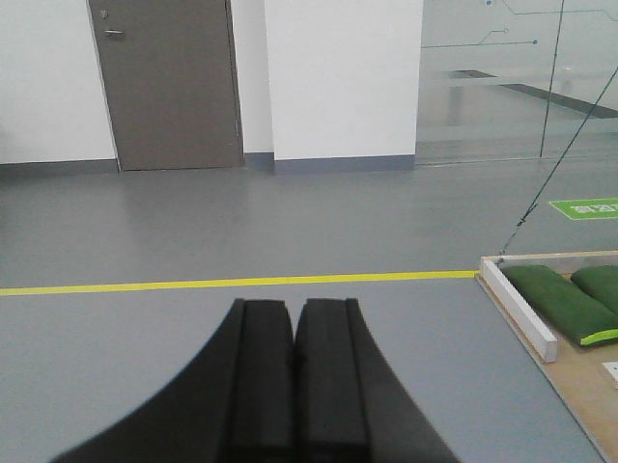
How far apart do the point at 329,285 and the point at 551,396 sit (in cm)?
84.5

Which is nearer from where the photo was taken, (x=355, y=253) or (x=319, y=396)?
(x=319, y=396)

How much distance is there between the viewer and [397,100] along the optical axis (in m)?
3.116

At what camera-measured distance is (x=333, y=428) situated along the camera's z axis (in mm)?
81

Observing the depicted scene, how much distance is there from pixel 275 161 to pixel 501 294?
190.4cm

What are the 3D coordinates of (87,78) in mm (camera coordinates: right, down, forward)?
(-1431, -894, 3284)

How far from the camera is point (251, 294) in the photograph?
177.5 centimetres

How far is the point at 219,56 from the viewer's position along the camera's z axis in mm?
3240

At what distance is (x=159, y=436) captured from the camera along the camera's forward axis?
7.5cm

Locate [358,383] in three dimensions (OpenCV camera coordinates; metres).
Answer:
(0.012, 0.034, 0.093)

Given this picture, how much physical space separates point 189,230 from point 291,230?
1.736 ft

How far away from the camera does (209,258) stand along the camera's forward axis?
2163mm

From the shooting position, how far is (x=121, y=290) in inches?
76.20

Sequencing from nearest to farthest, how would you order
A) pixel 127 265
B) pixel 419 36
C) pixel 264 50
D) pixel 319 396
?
pixel 319 396, pixel 127 265, pixel 419 36, pixel 264 50

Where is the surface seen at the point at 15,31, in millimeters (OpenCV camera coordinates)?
(-1851, -1174, 3169)

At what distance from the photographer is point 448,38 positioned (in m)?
3.082

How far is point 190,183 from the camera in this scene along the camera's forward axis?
319.3 centimetres

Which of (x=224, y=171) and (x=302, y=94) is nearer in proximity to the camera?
(x=302, y=94)

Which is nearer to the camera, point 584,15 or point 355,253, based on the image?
point 355,253

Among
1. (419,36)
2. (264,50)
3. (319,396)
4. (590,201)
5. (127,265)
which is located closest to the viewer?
(319,396)

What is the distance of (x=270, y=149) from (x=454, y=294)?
6.587 feet

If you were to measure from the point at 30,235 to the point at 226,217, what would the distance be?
39.74 inches

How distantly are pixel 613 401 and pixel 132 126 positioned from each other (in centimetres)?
313.6
